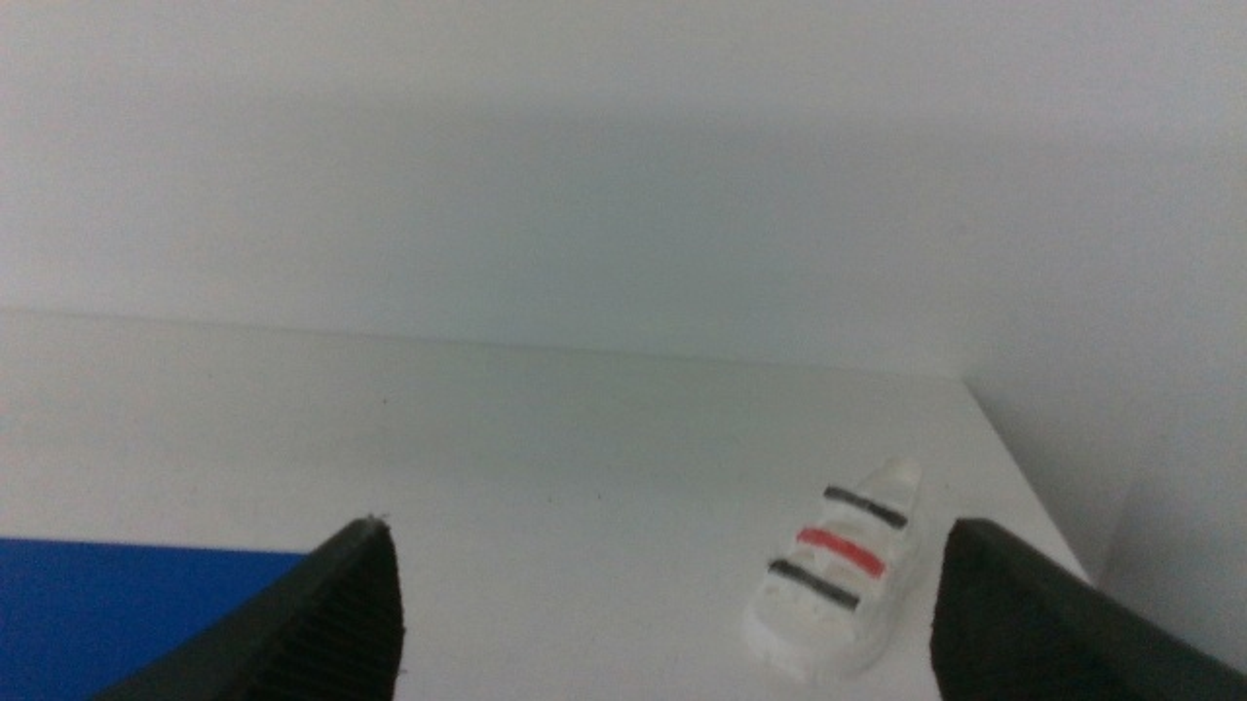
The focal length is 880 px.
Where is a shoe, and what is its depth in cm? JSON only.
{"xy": [838, 573], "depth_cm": 38.8}
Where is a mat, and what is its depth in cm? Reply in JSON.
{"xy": [135, 614], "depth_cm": 37.6}
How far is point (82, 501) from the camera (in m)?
0.444
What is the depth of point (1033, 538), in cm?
48.3
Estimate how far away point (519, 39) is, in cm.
57.0
